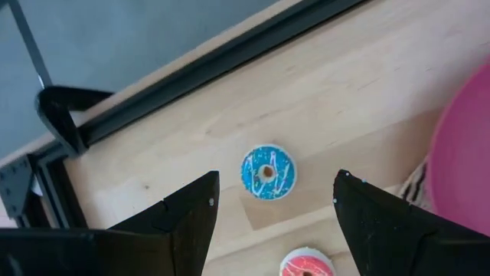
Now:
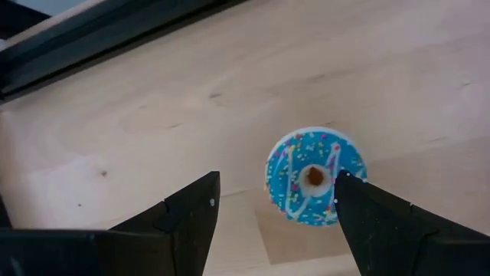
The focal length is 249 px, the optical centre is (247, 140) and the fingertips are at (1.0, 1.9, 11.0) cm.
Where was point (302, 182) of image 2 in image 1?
[260, 175]
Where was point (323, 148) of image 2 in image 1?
[267, 155]
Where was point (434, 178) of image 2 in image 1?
[335, 164]
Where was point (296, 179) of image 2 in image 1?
[256, 174]
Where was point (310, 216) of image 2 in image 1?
[265, 193]
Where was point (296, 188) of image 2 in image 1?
[256, 178]
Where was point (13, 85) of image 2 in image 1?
[93, 139]
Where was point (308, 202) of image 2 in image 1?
[264, 186]
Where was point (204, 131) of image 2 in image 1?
[204, 153]
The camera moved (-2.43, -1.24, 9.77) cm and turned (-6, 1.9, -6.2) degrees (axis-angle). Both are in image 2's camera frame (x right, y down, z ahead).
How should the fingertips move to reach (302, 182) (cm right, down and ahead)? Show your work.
In image 1: (260, 175)
Lens distortion: small
With the camera's turn undone = (260, 175) rotated by (6, -1.9, 6.2) degrees = (249, 149)
Parallax in x = 249 - 302 = -53 px
Pixels from centre = 249 - 247 = 2 px
Depth = (focal length · move right - pixels from centre · move ahead) / parallax = (249 · (-2.43) - 2 · 9.77) / (-53) = (-605.07 - 19.54) / (-53) = -624.61 / (-53) = 11.8 cm
Right of the camera = (x - centre x) · depth / focal length = (302 - 247) · 11.8 / 249 = 2.6 cm
Down from the camera = (y - centre y) · depth / focal length = (182 - 140) · 11.8 / 249 = 2.0 cm
Offset = (right, down, depth) - fingertips = (2.6, 2.0, 11.8) - (1.0, 1.9, 11.0) = (1.6, 0.1, 0.8) cm
Between the fingers? maybe
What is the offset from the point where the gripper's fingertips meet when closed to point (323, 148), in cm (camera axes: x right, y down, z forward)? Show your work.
In image 1: (267, 155)
Lens distortion: small
With the camera's turn undone = (267, 155) rotated by (6, -1.9, 6.2) degrees = (258, 131)
Parallax in x = 258 - 323 = -65 px
Pixels from centre = 258 - 247 = 11 px
Depth = (focal length · move right - pixels from centre · move ahead) / parallax = (249 · (-2.43) - 11 · 9.77) / (-65) = (-605.07 - 107.47) / (-65) = -712.54 / (-65) = 11.0 cm
Right of the camera = (x - centre x) · depth / focal length = (323 - 247) · 11.0 / 249 = 3.4 cm
Down from the camera = (y - centre y) · depth / focal length = (148 - 140) · 11.0 / 249 = 0.4 cm
Offset = (right, down, depth) - fingertips = (3.4, 0.4, 11.0) - (1.0, 1.9, 11.0) = (2.4, -1.5, 0.0) cm
Between the fingers? maybe
